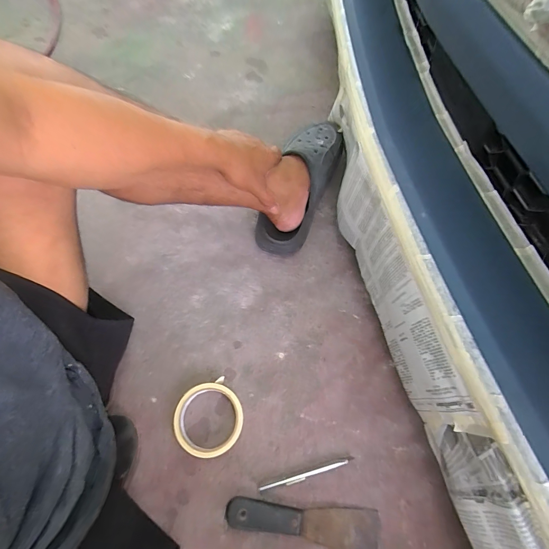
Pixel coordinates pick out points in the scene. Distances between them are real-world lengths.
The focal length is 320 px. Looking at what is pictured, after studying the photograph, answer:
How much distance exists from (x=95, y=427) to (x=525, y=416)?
1.453 feet

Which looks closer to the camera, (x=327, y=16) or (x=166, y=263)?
(x=166, y=263)

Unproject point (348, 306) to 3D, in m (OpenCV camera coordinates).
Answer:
(0.124, 0.053, 0.532)

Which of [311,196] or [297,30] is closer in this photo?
[311,196]

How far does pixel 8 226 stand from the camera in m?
0.32

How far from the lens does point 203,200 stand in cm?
47.4

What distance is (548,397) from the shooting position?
0.950ft

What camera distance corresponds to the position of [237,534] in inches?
15.86

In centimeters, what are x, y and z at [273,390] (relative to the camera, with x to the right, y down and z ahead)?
(-0.2, 17.3, 47.5)

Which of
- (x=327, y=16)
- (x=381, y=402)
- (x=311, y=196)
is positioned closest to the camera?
(x=381, y=402)

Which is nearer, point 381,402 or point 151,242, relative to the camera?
point 381,402

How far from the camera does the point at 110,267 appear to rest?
54.6 centimetres

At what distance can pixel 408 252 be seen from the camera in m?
0.37

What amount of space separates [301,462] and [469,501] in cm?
19.8

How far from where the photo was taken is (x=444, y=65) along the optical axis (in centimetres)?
40.4

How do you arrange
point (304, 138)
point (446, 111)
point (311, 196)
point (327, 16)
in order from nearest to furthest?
1. point (446, 111)
2. point (311, 196)
3. point (304, 138)
4. point (327, 16)

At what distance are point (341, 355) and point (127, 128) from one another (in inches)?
16.23

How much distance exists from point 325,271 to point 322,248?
4.4cm

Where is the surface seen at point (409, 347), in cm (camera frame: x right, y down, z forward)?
(17.1, 9.2, 40.5)

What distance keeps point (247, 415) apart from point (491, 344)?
0.32 meters

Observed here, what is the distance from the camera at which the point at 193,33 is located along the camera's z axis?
0.81m

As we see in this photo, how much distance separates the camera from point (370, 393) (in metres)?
0.48

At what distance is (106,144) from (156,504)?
435mm
